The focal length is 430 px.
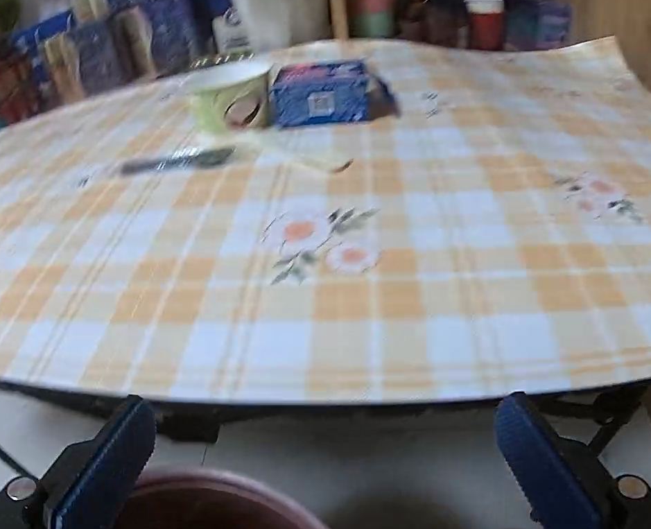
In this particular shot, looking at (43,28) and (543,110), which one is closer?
(543,110)

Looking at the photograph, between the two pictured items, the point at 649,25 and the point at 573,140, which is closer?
the point at 573,140

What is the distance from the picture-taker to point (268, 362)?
17.1 cm

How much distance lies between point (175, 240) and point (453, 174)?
0.184 m

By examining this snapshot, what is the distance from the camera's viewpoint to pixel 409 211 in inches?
9.65

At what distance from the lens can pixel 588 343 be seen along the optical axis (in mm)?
157

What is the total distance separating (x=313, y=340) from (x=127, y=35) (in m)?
0.905

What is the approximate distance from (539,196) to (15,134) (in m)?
0.779

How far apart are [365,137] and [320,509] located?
518 mm

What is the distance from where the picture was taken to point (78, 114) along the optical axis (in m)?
0.553

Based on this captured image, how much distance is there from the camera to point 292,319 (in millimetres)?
188

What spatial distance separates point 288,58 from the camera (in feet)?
1.897

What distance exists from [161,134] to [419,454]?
574 millimetres

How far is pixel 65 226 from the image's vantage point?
0.281m

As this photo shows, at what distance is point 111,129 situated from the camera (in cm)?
45.2

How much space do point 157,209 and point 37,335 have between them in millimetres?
121

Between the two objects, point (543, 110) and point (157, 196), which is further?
point (543, 110)

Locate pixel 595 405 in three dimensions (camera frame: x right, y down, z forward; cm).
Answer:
(24.2, 12.4, 31.1)

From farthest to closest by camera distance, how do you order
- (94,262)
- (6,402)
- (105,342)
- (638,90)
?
(6,402), (638,90), (94,262), (105,342)

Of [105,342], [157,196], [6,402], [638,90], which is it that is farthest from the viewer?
[6,402]

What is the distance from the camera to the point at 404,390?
0.153 meters

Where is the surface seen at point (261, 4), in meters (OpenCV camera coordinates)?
(-0.100, -0.404, 0.570)

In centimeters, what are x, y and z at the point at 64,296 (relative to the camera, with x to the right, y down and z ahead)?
(-15.4, 1.7, 21.8)
